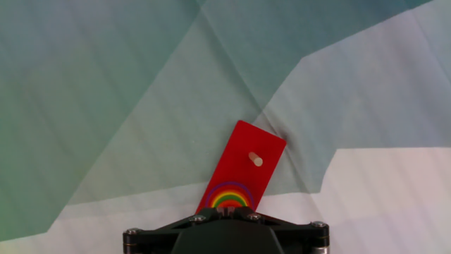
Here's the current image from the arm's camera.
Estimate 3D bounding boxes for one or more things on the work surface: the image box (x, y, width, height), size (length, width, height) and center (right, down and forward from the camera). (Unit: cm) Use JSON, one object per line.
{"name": "red rectangular block", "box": [196, 121, 90, 92], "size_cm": [10.5, 5.8, 5.1], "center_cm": [1.9, 5.2, 33.2]}

